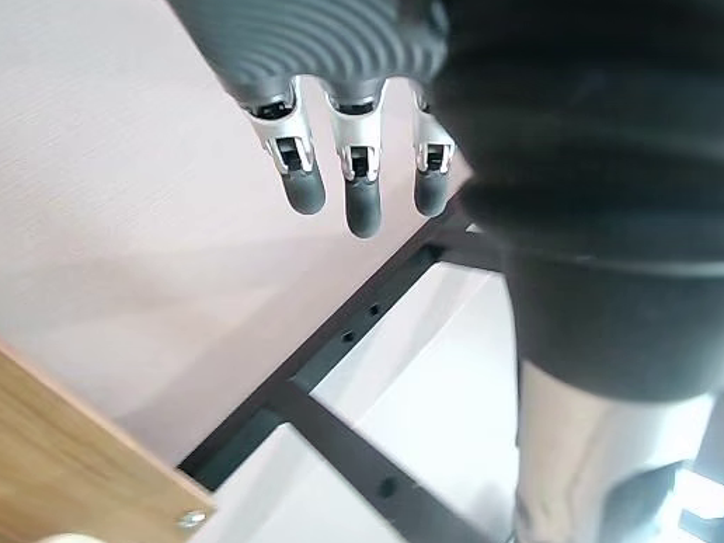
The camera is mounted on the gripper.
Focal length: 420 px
| the spot at pixel <597, 341> camera distance | 0.06m |
| the spot at pixel <503, 56> camera distance | 0.05m |
| the spot at pixel <557, 298> camera distance | 0.06m |
